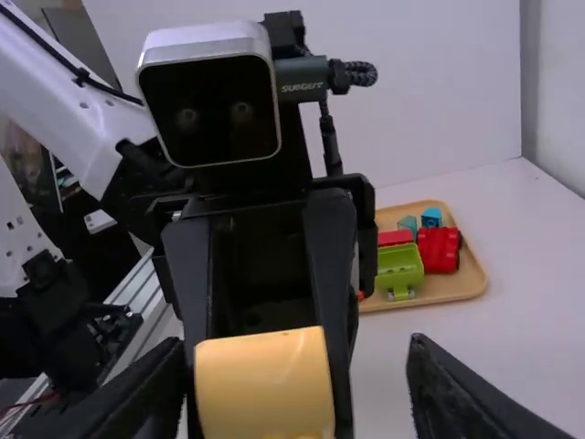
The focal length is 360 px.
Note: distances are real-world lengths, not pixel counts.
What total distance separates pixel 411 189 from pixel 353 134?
0.549 ft

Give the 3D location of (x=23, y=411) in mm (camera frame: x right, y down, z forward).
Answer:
(-311, 216, 410)

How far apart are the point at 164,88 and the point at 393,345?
0.38 meters

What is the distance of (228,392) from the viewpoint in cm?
8.4

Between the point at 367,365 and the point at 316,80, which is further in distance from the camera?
the point at 367,365

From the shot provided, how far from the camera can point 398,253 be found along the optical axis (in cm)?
49.0

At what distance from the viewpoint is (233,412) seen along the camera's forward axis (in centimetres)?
8.4

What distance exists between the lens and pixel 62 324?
0.39m

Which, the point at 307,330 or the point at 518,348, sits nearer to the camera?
the point at 307,330

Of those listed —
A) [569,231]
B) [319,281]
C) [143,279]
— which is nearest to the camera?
[319,281]

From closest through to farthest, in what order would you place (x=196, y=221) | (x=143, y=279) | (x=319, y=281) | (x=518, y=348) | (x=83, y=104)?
(x=319, y=281)
(x=196, y=221)
(x=83, y=104)
(x=518, y=348)
(x=143, y=279)

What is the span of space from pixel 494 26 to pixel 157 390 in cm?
78.9

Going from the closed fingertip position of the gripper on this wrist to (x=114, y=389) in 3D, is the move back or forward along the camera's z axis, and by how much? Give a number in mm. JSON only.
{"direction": "back", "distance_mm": 29}

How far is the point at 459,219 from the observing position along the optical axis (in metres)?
0.60

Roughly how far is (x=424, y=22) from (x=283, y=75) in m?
0.66

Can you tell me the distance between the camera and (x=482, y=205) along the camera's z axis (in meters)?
0.62

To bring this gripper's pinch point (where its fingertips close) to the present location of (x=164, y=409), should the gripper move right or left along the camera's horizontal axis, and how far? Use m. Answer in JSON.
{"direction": "left", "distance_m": 0.030}

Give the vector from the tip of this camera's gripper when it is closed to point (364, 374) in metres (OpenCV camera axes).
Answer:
(0.076, 0.128, 0.291)

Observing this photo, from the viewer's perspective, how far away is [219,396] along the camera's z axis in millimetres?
84

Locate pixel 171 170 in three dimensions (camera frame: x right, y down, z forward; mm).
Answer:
(-82, -36, 241)

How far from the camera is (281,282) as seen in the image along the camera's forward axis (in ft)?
0.52

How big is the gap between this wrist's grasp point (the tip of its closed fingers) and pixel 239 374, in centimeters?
1.7

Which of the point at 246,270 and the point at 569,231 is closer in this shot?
the point at 246,270

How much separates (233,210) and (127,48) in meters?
0.70

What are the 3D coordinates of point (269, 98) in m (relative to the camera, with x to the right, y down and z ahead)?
(-0.008, -0.041, 0.117)

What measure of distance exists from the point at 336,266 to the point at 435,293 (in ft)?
1.26

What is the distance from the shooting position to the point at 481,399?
0.06 meters
